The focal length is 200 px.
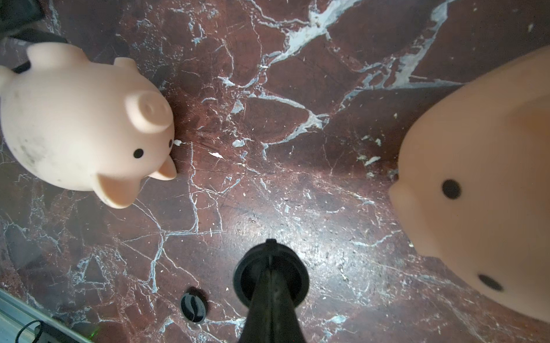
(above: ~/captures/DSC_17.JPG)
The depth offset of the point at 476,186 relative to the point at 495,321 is -7.9 centimetres.
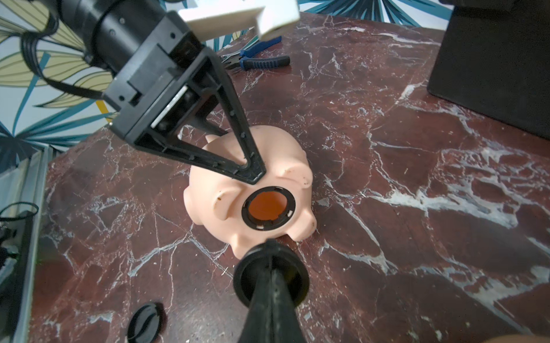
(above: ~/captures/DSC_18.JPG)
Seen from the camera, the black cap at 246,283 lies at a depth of 9.4 centimetres.
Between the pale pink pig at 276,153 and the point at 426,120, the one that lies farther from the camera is the point at 426,120.
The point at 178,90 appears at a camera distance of 10.0 centimetres.
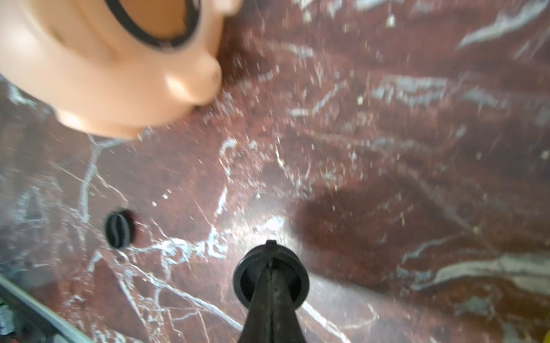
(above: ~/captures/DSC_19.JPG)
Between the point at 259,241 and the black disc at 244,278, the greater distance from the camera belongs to the point at 259,241.
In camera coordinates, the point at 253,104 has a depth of 14.0 centimetres.
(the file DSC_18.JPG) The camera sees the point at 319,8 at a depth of 52.7 centimetres.
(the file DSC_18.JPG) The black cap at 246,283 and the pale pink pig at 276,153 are 8.4 centimetres apart.
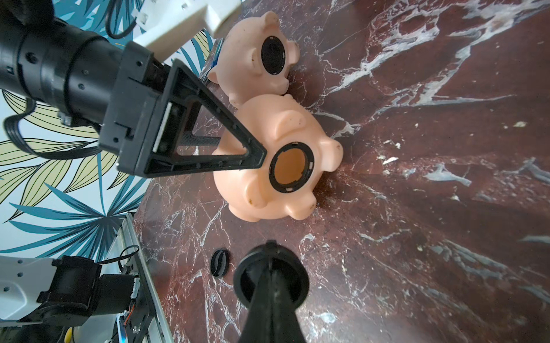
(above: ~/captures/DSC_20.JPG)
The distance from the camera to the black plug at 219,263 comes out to 27.3 centimetres.
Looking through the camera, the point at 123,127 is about 11.5 centimetres away.
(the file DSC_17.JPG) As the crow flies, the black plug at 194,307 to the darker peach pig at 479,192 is 26.8 centimetres.
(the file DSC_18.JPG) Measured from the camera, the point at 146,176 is 31.9 centimetres away.
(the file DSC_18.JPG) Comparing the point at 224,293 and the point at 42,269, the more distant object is the point at 42,269.
